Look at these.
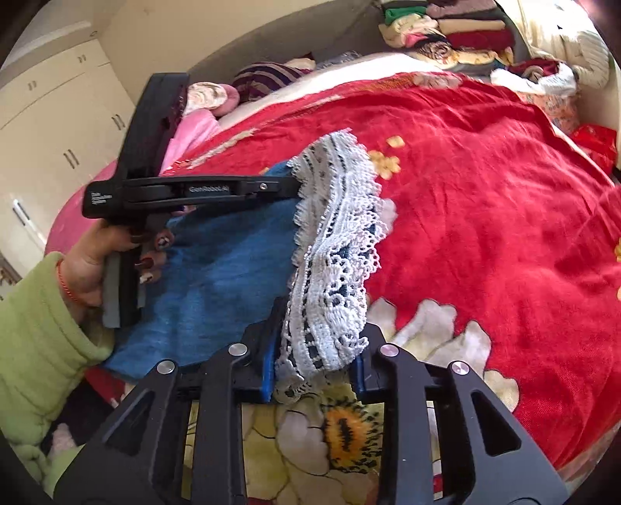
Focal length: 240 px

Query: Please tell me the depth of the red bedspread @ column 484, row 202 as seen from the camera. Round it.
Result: ~13 centimeters.
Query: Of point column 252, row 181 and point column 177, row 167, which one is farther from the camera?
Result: Point column 177, row 167.
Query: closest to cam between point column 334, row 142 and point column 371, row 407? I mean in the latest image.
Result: Point column 371, row 407.
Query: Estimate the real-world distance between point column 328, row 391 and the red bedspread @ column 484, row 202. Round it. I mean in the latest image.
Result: ~15 centimeters.
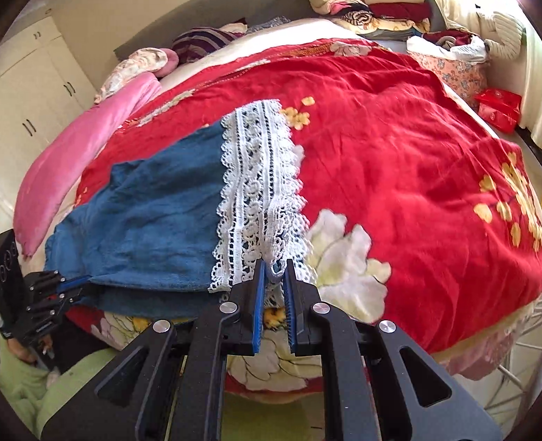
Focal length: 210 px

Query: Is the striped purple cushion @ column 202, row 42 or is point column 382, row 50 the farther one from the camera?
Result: The striped purple cushion @ column 202, row 42.
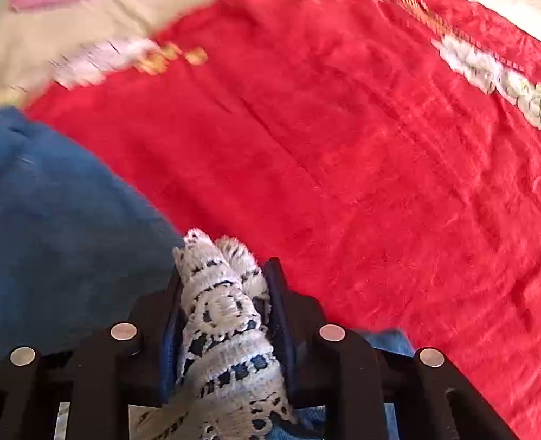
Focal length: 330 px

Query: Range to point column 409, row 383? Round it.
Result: ~7 centimeters.
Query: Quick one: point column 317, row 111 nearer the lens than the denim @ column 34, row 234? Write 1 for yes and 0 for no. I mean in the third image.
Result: 0
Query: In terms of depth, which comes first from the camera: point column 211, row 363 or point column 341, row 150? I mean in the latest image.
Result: Point column 211, row 363.
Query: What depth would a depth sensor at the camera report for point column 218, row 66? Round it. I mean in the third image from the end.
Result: ~153 centimeters.
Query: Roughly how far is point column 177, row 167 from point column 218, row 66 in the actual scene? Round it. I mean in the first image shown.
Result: ~171 centimeters.
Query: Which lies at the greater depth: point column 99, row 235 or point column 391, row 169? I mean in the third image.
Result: Point column 391, row 169.
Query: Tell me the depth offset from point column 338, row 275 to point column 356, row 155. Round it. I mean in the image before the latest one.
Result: ~5 centimeters.
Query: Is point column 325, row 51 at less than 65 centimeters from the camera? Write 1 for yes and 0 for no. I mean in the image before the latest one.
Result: 1
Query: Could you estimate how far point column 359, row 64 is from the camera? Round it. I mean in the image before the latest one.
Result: ~26 centimeters.
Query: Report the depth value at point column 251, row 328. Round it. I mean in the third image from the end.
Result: ~9 centimeters.
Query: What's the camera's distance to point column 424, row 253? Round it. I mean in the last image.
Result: ~16 centimeters.
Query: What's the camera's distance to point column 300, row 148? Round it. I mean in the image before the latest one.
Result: ~20 centimeters.
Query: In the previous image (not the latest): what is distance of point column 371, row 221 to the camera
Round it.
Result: ~14 centimeters.
